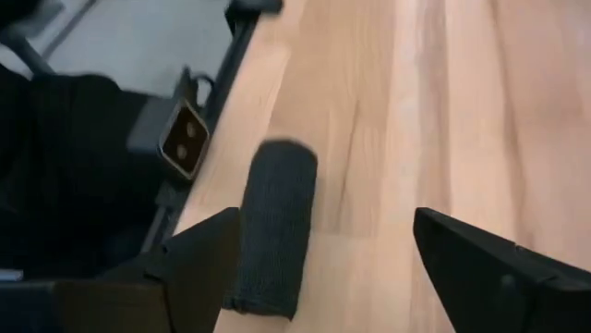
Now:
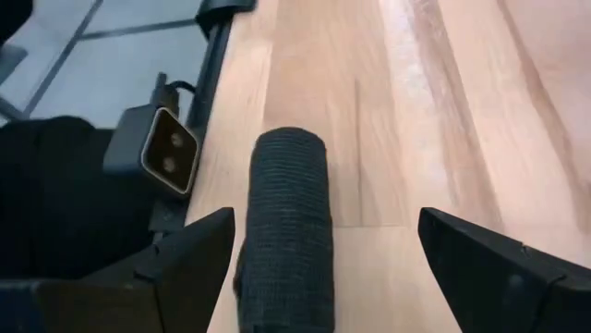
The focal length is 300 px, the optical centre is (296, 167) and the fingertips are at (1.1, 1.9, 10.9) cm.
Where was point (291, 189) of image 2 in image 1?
[280, 194]
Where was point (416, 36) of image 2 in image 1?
[419, 70]
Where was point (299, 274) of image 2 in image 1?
[275, 264]
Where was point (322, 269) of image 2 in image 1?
[294, 264]
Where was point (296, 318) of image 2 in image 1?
[266, 298]
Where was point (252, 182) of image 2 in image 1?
[250, 181]
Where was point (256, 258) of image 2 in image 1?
[242, 246]
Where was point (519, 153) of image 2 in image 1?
[481, 193]
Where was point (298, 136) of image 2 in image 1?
[295, 150]
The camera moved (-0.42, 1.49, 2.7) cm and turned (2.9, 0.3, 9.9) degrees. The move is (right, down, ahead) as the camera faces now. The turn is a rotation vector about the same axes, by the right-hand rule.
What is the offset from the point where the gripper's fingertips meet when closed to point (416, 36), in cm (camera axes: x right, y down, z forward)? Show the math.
Same point in image 1: (419, 70)
Lens distortion: small
Without the rotation = (419, 70) rotated by (-2.9, -0.3, -9.9) degrees = (398, 68)
Disparity in y = 68 - 36 = 32 px
Pixels from centre = 68 - 167 = -99 px
Depth = (focal length * move down - pixels from centre * move ahead) / disparity = (300 * 1.49 - (-99) * 2.7) / 32 = (447 - (-267.3)) / 32 = 714.3 / 32 = 22.3 cm
Right of the camera = (x - centre x) * depth / focal length = (416 - 296) * 22.3 / 300 = 8.9 cm
Down from the camera = (y - centre y) * depth / focal length = (36 - 167) * 22.3 / 300 = -9.7 cm
Offset = (right, down, depth) - fingertips = (8.9, -9.7, 22.3) - (1.1, 1.9, 10.9) = (7.8, -11.6, 11.4) cm
Would the fingertips close on that exact spot? no
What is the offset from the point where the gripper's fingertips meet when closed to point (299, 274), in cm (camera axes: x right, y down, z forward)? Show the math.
Same point in image 1: (275, 264)
Lens distortion: small
Without the rotation = (275, 264) rotated by (-2.9, -0.3, -9.9) degrees = (292, 283)
Disparity in y = 283 - 274 = 9 px, too small to triangulate
Depth ≈ 14.1 cm
Right of the camera = (x - centre x) * depth / focal length = (299 - 296) * 14.1 / 300 = 0.1 cm
Down from the camera = (y - centre y) * depth / focal length = (274 - 167) * 14.1 / 300 = 5.0 cm
Offset = (right, down, depth) - fingertips = (0.1, 5.0, 14.1) - (1.1, 1.9, 10.9) = (-1.0, 3.1, 3.2) cm
Would the fingertips close on that exact spot? no
